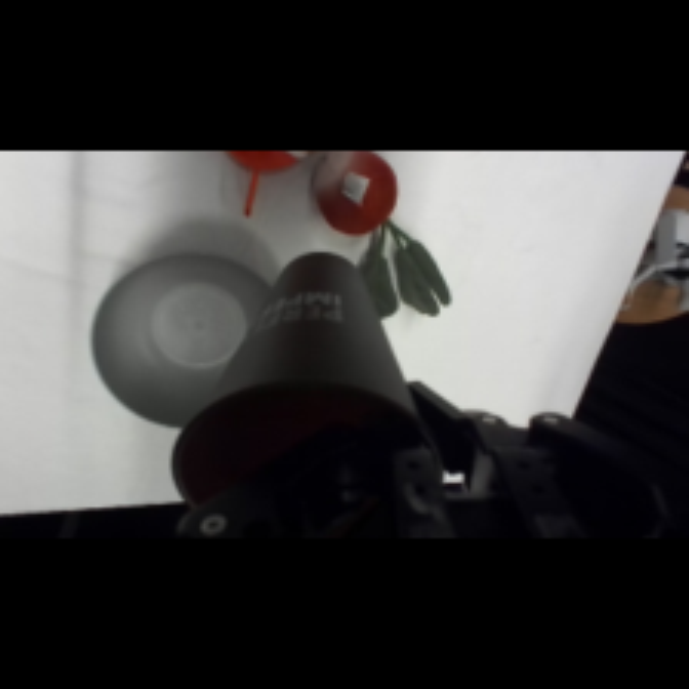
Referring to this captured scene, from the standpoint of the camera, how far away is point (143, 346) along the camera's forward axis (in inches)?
14.75

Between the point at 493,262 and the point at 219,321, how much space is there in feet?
1.150

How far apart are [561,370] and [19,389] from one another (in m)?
0.714

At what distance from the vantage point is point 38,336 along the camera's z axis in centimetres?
35.7

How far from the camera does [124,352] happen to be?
35.3 cm

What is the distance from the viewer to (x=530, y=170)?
45.5 centimetres

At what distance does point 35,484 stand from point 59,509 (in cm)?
4.2

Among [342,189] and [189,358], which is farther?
[189,358]

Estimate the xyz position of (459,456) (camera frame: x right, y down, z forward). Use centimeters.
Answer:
(3.8, 3.6, 12.3)

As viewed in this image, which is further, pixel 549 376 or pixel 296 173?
pixel 549 376

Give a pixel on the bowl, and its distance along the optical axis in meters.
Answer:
[176,330], 0.389 meters

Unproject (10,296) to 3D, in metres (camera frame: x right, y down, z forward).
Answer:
(-0.306, -0.048, 0.339)

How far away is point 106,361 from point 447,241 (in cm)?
38.7

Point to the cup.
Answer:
(315, 386)

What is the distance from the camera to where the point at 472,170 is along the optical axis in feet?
1.416

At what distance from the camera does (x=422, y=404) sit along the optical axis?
0.143m

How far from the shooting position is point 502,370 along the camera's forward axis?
1.850 feet

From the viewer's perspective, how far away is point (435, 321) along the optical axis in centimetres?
49.3

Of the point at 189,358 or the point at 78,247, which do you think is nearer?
the point at 78,247
